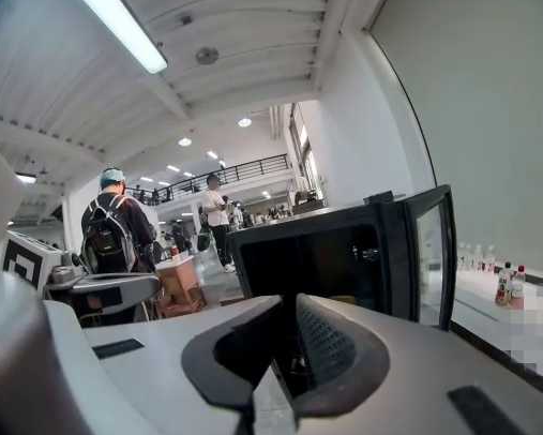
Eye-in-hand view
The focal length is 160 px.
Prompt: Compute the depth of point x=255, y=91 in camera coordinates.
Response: Point x=255, y=91 sits about 2.17 meters away.

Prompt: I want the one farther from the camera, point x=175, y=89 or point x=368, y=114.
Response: It would be point x=175, y=89.

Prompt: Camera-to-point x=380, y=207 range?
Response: Roughly 0.23 meters.

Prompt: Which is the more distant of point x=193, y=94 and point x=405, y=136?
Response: That's point x=193, y=94.

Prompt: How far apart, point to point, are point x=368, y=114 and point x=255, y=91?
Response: Roughly 1.81 meters in a straight line.

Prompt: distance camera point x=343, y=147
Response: Its depth is about 1.97 meters.

